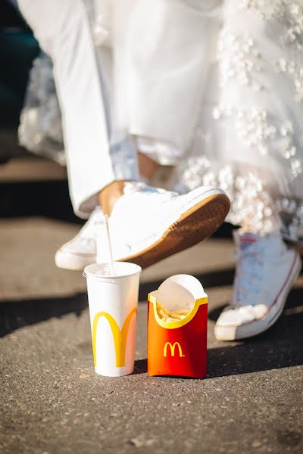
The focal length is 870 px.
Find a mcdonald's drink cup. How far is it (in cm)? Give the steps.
Pixel: (114, 315)
Endpoints: (114, 263), (114, 375)
Span in pixels = 375 - 263 = 112 px
Actual span ≈ 16.7 cm
Depth = focal length * actual span / span in pixels = 870 * 16.7 / 112 = 129.7 cm
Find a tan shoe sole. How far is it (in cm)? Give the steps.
Pixel: (185, 231)
Endpoints: (137, 264), (229, 200)
Span in pixels = sqrt((229 - 137)^2 + (264 - 200)^2) = 112 px
Actual span ≈ 17.6 cm
Depth = focal length * actual span / span in pixels = 870 * 17.6 / 112 = 136.7 cm
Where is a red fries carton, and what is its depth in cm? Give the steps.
Pixel: (179, 333)
Endpoints: (176, 374), (179, 275)
Span in pixels = sqrt((179 - 176)^2 + (374 - 275)^2) = 99 px
Actual span ≈ 14.9 cm
Depth = focal length * actual span / span in pixels = 870 * 14.9 / 99 = 130.9 cm
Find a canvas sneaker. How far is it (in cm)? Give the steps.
Pixel: (160, 222)
Endpoints: (97, 242), (229, 201)
Span in pixels = sqrt((229 - 97)^2 + (242 - 201)^2) = 138 px
Actual span ≈ 22.1 cm
Depth = focal length * actual span / span in pixels = 870 * 22.1 / 138 = 139.3 cm
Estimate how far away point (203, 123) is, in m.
1.545
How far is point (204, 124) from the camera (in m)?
1.542
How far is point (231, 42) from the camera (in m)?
1.462
